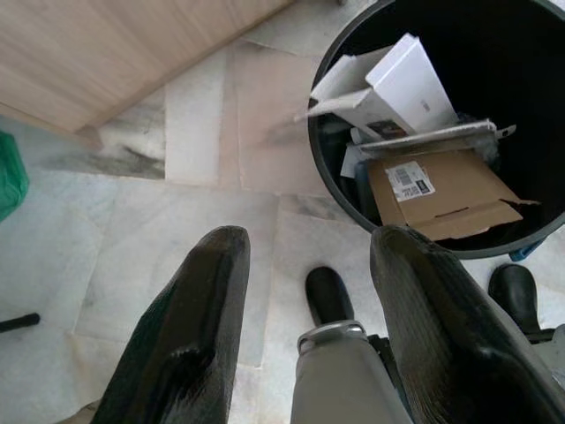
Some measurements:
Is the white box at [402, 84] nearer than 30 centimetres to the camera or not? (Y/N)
N
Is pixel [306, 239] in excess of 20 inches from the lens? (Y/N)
Y
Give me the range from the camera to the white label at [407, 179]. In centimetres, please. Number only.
50.6
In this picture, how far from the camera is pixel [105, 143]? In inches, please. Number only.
28.8
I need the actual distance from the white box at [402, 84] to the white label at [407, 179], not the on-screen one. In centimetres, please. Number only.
15.3
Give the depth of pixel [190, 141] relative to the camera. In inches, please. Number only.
27.7
